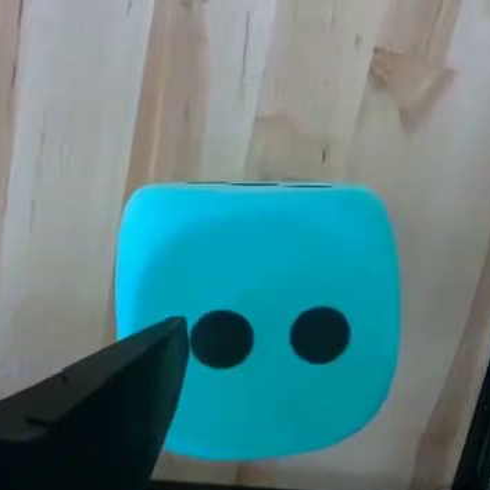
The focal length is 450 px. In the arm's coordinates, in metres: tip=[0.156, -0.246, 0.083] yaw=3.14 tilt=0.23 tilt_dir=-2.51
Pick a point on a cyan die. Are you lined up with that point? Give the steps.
Cyan die: at (263, 258)
Going straight down, the gripper lands at: (331, 314)
Error right in the picture: about -0.018 m
Error up in the picture: about 0.016 m
Picture right, in the arm's axes = (cos(yaw), sin(yaw)) = (cos(3.14), sin(3.14)) = (-1.000, 0.002)
Picture up, in the arm's axes = (-sin(yaw), cos(yaw)) = (-0.002, -1.000)
Move = error right * picture right + error up * picture up = -0.018 * (-1.000, 0.002) + 0.016 * (-0.002, -1.000) = (0.018, -0.016) m
Goal = tip + move = (0.156, -0.246) + (0.018, -0.016) = (0.174, -0.262) m
Length of the move = sqrt(0.018^2 + (-0.016)^2) = 0.024 m
Lined up (within 0.02 m)? 0.024 >= 0.02, so no
